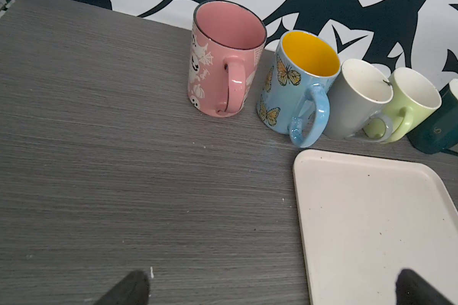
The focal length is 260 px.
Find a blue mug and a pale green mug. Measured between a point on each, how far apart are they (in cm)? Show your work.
Blue mug: pixel (284, 118), depth ≈ 35.4 cm
Pale green mug: pixel (401, 107), depth ≈ 37.6 cm
Difference in the image plane ≈ 17.4 cm
Depth difference = 37.6 - 35.4 = 2.2 cm
Distance = √(difference in the image plane² + depth difference²) = √(17.4² + 2.2²) = 17.5 cm
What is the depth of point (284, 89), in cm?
32.4
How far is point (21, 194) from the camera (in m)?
0.240
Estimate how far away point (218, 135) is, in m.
0.350
